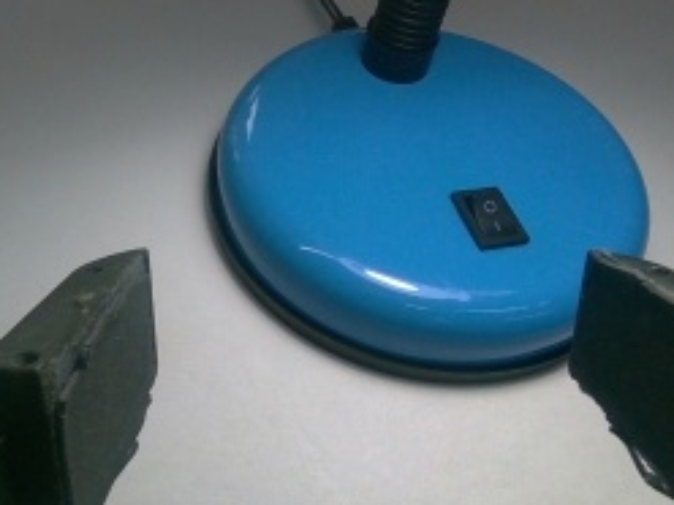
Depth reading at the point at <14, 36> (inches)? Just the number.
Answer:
9.4
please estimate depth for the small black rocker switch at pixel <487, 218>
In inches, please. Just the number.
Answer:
6.7
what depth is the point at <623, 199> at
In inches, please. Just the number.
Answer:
7.3
